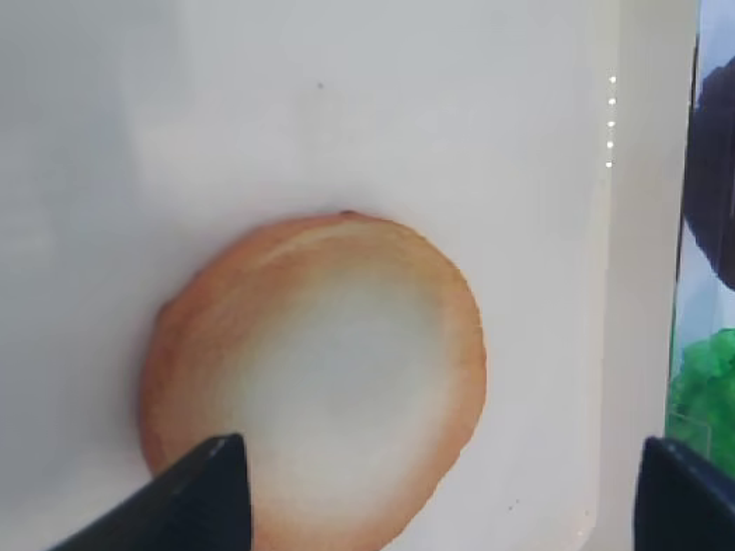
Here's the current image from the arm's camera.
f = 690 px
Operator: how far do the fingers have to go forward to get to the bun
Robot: 5.4 centimeters
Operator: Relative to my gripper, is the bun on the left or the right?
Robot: left
